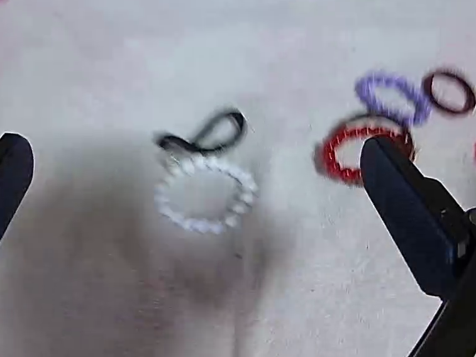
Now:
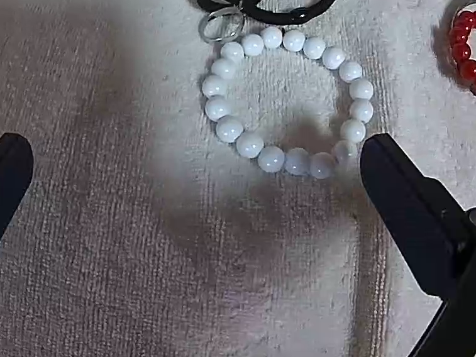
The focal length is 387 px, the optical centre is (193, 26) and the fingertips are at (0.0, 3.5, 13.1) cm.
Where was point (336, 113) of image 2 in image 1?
[232, 200]
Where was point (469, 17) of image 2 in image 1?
[346, 133]
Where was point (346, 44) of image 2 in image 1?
[246, 161]
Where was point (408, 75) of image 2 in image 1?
[287, 176]
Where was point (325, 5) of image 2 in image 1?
[235, 140]
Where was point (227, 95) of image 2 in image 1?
[168, 192]
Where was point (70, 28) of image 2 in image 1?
[84, 157]
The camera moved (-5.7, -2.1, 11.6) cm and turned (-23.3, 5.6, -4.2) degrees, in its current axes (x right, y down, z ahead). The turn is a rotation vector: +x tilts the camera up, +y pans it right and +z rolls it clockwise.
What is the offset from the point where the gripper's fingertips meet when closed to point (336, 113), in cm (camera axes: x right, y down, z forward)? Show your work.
In image 1: (232, 200)
Lens distortion: noticeable, but triangulation still works here
Without the rotation = (232, 200) rotated by (23.3, -5.6, 4.2) degrees = (186, 33)
Shift in x = 186 − 336 = -150 px
Pixels from centre = 186 − 193 = -7 px
Depth = (focal length × move right − pixels from centre × move ahead) / shift = (387 × (-5.7) − (-7) × 11.6) / (-150) = (-2205.9 − (-81.2)) / (-150) = -2124.7 / (-150) = 14.2 cm
Right of the camera ≈ 5.6 cm
Down from the camera ≈ 3.4 cm
From the fingertips = (right, down, depth) − fingertips = (5.6, 3.4, 14.2) − (0.0, 3.5, 13.1) = (5.6, -0.1, 1.1) cm
Would the fingertips close on that exact spot? no
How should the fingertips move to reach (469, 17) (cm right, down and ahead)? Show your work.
In image 1: (346, 133)
Lens distortion: too large to triangulate
Depth by eye ≈ 15.6 cm
Right of the camera ≈ 13.6 cm
Down from the camera ≈ -0.4 cm
From the fingertips = (right, down, depth) − fingertips = (13.6, -0.4, 15.6) − (0.0, 3.5, 13.1) = (13.6, -3.9, 2.5) cm
Would the fingertips close on that exact spot? no
